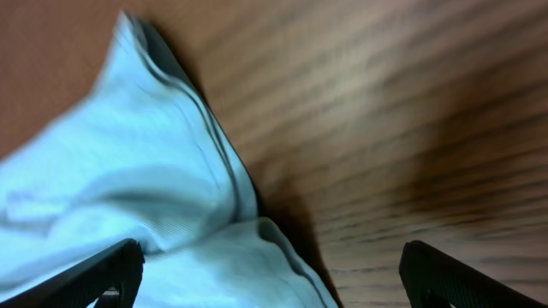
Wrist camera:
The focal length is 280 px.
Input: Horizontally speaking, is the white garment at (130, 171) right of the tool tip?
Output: no
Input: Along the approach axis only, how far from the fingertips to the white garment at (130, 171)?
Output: That'd be 0.077 meters.
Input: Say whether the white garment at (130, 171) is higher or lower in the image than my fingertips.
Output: In the image, the white garment at (130, 171) appears higher than the fingertips.
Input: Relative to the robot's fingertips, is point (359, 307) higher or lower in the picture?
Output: In the picture, point (359, 307) appears lower than the robot's fingertips.
